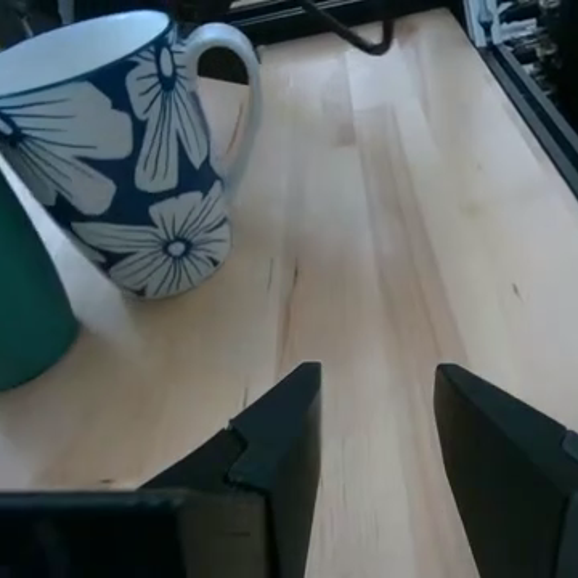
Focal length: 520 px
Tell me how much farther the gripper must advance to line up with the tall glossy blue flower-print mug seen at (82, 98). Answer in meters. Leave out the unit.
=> 0.090
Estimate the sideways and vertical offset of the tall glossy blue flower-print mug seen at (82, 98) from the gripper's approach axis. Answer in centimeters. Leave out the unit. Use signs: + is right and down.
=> -9.5, -5.8
